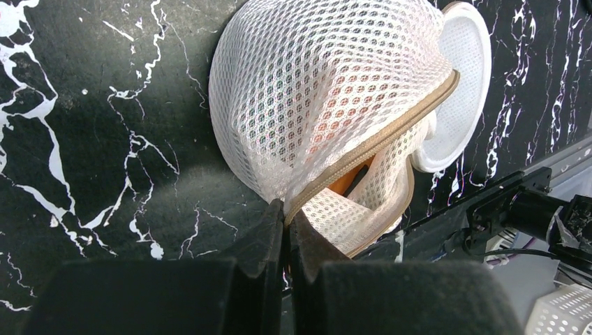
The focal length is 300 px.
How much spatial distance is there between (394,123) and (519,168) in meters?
0.452

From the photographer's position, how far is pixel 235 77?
0.161 metres

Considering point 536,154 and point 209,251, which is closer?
point 209,251

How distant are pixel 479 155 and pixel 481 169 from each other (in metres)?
0.023

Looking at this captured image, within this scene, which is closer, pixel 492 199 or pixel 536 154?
pixel 492 199

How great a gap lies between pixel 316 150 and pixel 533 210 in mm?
436

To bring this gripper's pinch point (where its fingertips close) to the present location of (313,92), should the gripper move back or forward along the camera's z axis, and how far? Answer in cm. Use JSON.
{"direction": "back", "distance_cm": 2.4}

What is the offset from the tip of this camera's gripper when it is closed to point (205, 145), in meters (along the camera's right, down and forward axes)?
(-0.059, -0.036, 0.068)

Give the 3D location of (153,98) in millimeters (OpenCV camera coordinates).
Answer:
(-89, -47, 194)

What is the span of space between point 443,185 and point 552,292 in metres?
0.530

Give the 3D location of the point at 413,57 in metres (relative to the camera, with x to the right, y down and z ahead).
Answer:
(0.049, -0.045, 0.120)

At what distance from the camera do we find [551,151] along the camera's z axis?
0.481m

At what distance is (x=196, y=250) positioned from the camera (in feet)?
0.776

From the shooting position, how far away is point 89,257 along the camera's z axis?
0.201m

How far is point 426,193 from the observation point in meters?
0.354

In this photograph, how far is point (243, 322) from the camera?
0.045 meters

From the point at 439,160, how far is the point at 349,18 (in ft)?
0.834

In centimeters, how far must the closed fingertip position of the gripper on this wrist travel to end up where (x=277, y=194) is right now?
1.7

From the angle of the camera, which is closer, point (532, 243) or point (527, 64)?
point (527, 64)

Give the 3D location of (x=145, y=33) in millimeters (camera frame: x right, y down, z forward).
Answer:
(-89, -83, 182)

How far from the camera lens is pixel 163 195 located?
0.213 m

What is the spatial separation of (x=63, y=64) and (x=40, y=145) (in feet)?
0.160

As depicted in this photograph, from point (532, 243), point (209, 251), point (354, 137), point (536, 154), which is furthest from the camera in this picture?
point (532, 243)

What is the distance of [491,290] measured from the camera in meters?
0.032

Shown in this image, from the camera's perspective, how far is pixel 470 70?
32.1 cm

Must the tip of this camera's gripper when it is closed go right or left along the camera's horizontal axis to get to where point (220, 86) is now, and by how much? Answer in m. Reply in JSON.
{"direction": "left", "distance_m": 0.040}

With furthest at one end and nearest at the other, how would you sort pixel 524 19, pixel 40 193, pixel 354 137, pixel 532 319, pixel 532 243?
pixel 532 319, pixel 532 243, pixel 524 19, pixel 40 193, pixel 354 137
